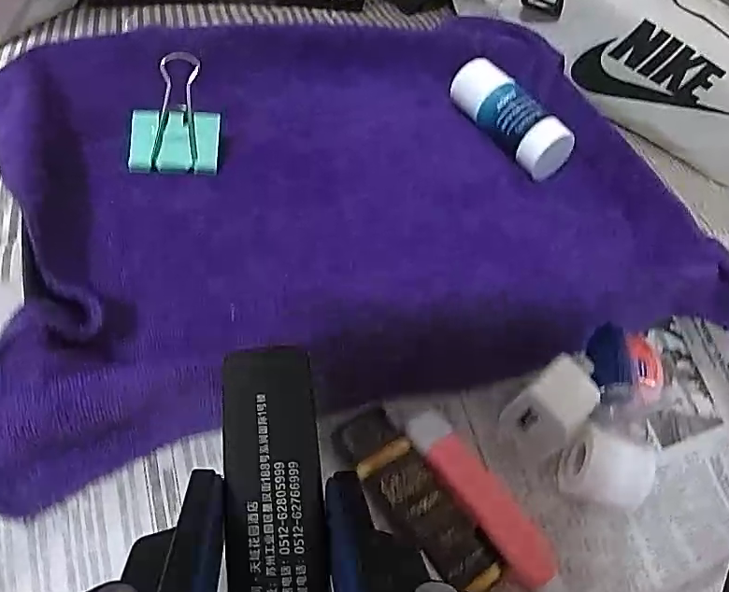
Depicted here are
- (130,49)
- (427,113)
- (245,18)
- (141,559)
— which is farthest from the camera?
(245,18)

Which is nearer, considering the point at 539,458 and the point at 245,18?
the point at 539,458

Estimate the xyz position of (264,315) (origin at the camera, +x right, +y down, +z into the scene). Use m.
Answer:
(-0.038, 0.007, 0.217)

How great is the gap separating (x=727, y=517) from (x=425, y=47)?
315 mm

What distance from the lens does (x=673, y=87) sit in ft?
1.228

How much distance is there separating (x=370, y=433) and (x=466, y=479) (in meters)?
0.038

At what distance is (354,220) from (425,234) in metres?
0.034

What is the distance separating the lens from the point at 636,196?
1.047 ft

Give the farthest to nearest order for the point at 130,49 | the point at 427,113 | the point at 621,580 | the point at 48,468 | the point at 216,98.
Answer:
the point at 427,113 → the point at 216,98 → the point at 130,49 → the point at 621,580 → the point at 48,468

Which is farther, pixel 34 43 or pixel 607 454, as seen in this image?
pixel 34 43

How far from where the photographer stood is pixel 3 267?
0.204 m

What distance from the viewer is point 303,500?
0.113 m

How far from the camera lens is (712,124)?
0.388m

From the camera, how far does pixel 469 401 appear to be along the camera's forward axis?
8.82 inches

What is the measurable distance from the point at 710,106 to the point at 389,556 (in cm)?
44.4

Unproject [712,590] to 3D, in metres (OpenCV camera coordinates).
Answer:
(0.159, 0.121, 0.194)

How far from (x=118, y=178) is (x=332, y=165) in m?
0.104

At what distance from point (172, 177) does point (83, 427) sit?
0.137 m

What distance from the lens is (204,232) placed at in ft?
0.766

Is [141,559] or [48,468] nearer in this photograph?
[141,559]

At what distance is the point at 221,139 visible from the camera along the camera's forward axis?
0.896 feet

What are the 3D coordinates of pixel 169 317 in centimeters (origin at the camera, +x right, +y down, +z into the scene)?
(-7.2, 0.8, 20.4)

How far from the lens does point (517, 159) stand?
1.042 ft
